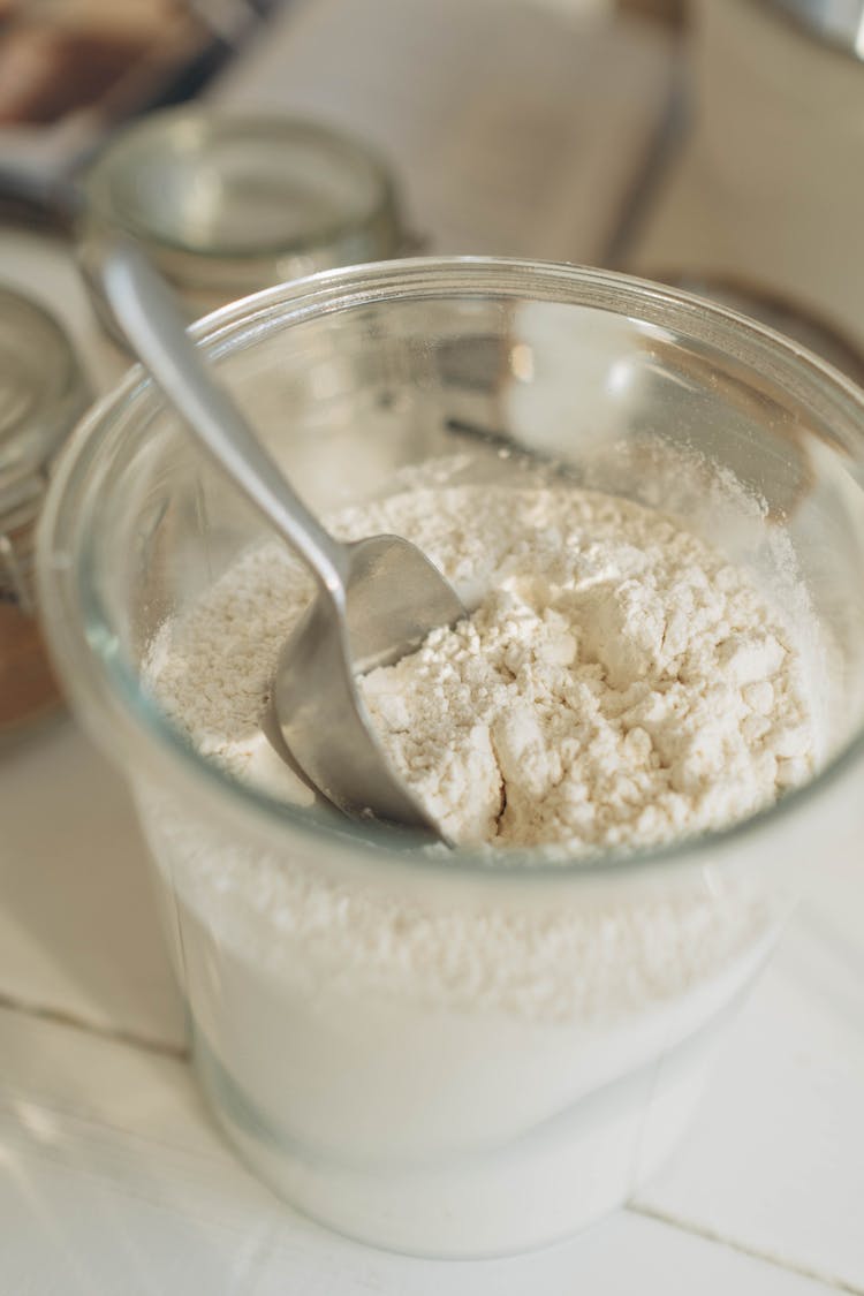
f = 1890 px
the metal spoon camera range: 0.29 m
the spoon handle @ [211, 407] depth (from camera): 0.25 m
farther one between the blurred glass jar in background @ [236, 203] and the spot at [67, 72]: the spot at [67, 72]
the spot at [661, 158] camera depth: 0.56 m
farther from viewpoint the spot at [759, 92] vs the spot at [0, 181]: the spot at [0, 181]
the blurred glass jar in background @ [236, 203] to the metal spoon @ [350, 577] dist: 0.20 m
